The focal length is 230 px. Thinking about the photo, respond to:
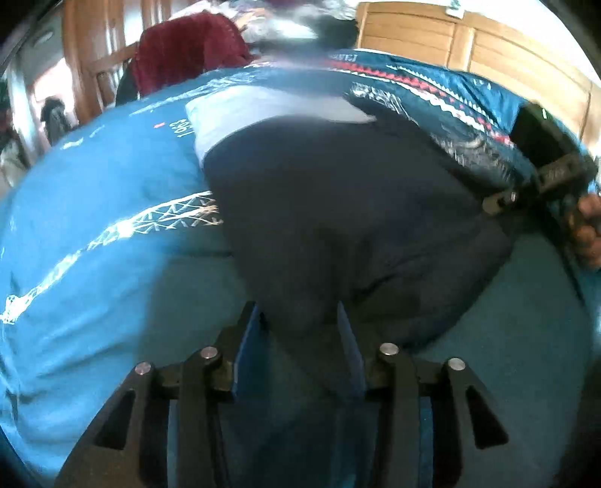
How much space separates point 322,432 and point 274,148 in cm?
20.1

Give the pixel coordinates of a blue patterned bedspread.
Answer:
(94, 263)

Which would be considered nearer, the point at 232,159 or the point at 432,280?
the point at 432,280

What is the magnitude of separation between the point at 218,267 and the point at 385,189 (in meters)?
0.128

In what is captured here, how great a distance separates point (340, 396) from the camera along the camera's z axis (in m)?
0.090

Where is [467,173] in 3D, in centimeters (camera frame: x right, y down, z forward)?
(18.1, -8.3, 18.9)

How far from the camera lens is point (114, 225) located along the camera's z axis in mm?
155

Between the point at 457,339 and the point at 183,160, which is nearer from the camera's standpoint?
the point at 457,339

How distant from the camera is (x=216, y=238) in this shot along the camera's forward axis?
149 mm

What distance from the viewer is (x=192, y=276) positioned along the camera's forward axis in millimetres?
127

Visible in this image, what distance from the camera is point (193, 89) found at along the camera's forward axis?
1.836 ft

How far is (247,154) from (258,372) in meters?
0.164

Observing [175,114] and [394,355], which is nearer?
[394,355]

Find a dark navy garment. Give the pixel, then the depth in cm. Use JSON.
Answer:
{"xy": [337, 195], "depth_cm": 15.4}

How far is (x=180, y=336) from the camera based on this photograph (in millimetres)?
103

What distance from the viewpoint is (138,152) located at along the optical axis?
0.811ft

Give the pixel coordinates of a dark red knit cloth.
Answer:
(188, 49)

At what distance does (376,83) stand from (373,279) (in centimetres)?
56.1

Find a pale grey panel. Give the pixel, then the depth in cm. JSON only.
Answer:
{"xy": [263, 109], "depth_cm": 23.2}

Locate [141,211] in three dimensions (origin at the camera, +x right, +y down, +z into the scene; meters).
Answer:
(-0.139, -0.035, 0.167)

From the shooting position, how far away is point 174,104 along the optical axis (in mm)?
410
